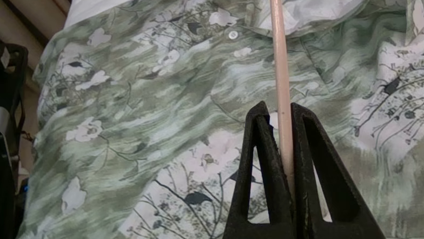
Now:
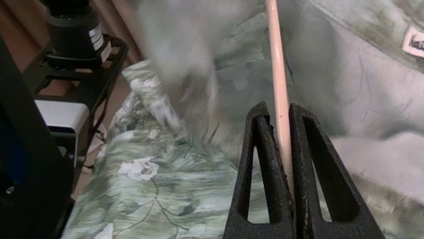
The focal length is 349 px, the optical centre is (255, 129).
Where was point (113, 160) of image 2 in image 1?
[57, 134]
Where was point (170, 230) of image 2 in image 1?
[130, 165]
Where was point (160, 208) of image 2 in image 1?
[115, 153]
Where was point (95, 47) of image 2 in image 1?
out of view
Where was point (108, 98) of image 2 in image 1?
[23, 100]
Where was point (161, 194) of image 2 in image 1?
[112, 142]
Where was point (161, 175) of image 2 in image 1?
[107, 130]
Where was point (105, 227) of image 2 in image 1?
[70, 183]
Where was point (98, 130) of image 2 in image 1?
[22, 131]
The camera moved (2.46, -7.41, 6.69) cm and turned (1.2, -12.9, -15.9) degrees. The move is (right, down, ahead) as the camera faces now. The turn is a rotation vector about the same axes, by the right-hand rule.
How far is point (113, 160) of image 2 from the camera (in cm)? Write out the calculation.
In image 1: (57, 134)
Lens distortion: small
Corrected for the turn = (57, 134) rotated by (-1.2, 12.9, 15.9) degrees = (154, 101)
Shift in y = 101 - 160 = -59 px
Pixels from centre = 101 - 129 = -28 px
Depth = (focal length * move down - pixels from centre * move ahead) / shift = (349 * (-7.41) - (-28) * 6.69) / (-59) = (-2586.09 - (-187.32)) / (-59) = -2398.77 / (-59) = 40.7 cm
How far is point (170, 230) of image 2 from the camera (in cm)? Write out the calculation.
In image 1: (130, 165)
Lens distortion: small
Corrected for the turn = (130, 165) rotated by (-1.2, 12.9, 15.9) degrees = (207, 147)
Shift in y = 147 - 230 = -83 px
Pixels from centre = 147 - 129 = 18 px
Depth = (focal length * move down - pixels from centre * move ahead) / shift = (349 * (-7.41) - 18 * 6.69) / (-83) = (-2586.09 - 120.42) / (-83) = -2706.51 / (-83) = 32.6 cm
